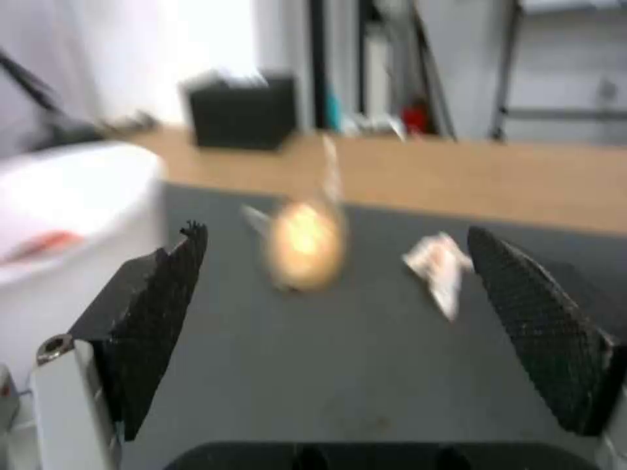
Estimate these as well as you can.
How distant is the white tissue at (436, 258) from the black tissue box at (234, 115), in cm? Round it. 45cm
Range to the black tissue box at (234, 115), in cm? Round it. 61cm
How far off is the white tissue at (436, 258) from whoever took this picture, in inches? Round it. 12in
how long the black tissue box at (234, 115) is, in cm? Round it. 21cm
